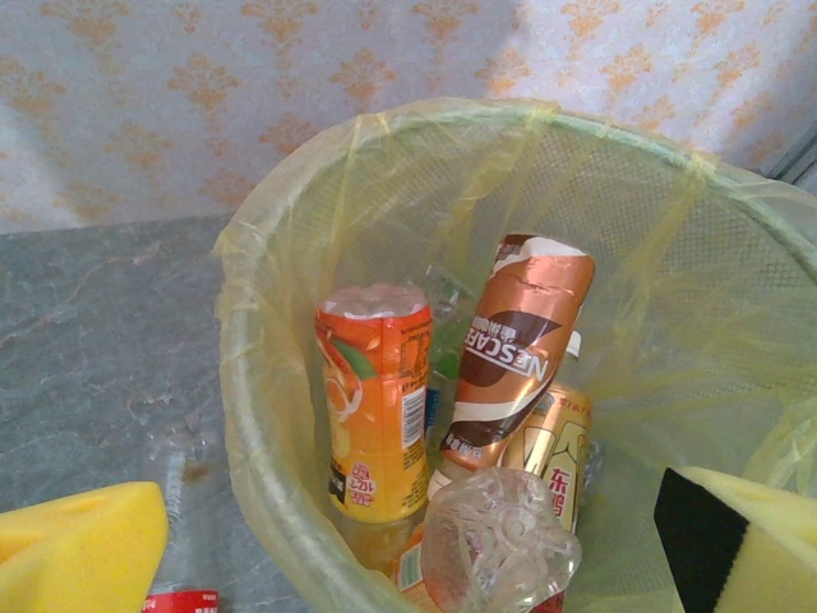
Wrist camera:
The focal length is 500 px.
Should the robot shift its gripper right or left to make more space between the gripper and the orange label near (375, 399)? Answer: Right
Seen in this image, does the copper-brown label near (521, 342) lie right or left of the gripper? Answer: Right
